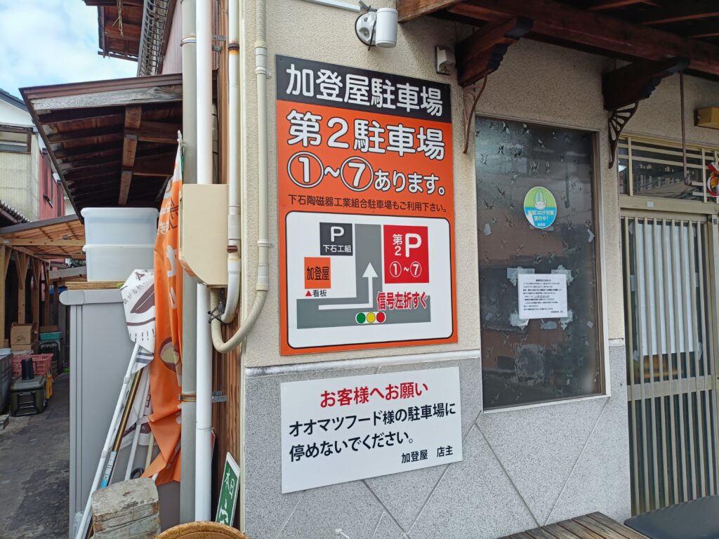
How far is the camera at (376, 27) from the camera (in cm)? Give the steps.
Edge pixels: (354, 27), (397, 27)
True span ≈ 17.4 cm
Span in the image = 397 − 354 = 43 px
Focal length ≈ 520 px
Depth = focal length × true span / span in the image = 520 × 17.4 / 43 = 210.4 cm
